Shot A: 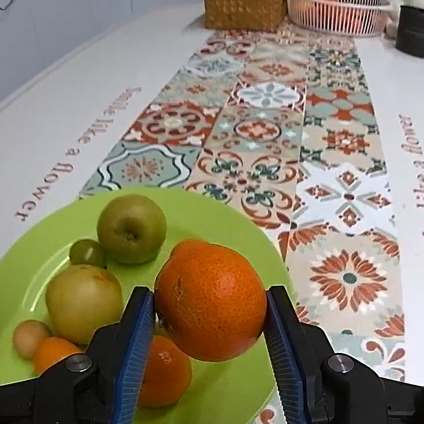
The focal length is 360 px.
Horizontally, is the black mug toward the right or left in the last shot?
right
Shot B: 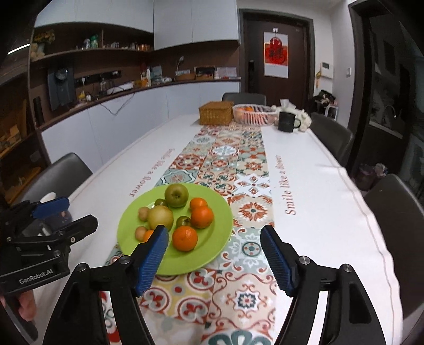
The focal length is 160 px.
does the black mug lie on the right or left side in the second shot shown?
right
